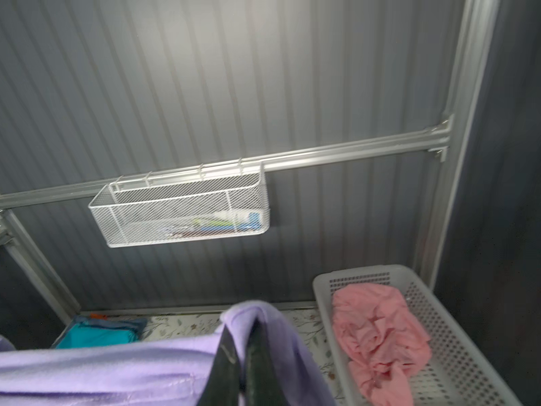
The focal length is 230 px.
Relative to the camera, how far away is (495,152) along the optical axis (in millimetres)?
430

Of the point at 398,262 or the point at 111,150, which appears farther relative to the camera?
the point at 398,262

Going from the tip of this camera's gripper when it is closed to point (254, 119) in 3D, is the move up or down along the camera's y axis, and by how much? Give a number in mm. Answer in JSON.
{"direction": "up", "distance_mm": 219}

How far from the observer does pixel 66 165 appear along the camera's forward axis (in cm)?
54.6

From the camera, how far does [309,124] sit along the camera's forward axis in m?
0.501

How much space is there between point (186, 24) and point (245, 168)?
285mm

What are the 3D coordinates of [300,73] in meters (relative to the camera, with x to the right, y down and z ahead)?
(0.057, -0.240, 0.454)

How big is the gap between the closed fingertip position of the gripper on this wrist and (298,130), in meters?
0.463

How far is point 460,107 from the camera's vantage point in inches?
18.33

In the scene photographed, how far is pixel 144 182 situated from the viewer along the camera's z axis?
0.540 meters

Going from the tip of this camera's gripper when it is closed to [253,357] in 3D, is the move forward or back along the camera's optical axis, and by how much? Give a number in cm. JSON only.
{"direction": "back", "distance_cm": 2.4}

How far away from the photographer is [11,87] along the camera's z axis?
0.454 meters

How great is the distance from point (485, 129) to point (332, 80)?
274 millimetres

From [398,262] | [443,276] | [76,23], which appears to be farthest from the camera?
[398,262]

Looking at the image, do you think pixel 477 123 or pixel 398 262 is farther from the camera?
pixel 398 262

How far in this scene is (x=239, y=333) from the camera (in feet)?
0.251

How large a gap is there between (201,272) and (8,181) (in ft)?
1.996

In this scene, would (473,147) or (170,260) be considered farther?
(170,260)

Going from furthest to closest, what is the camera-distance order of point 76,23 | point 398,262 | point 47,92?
point 398,262, point 47,92, point 76,23

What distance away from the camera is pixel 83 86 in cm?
45.7

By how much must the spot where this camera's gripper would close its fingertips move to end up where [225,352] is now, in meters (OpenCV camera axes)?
(-0.002, -0.005, -0.024)

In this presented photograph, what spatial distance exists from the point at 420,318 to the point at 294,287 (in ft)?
1.054

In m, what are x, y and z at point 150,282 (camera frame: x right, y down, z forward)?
(-0.415, 0.255, 0.747)

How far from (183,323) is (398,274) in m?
0.657

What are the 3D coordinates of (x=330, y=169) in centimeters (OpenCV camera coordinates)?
(13.6, -7.3, 55.1)

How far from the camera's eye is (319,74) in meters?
0.456

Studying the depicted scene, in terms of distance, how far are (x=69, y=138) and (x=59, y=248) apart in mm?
388
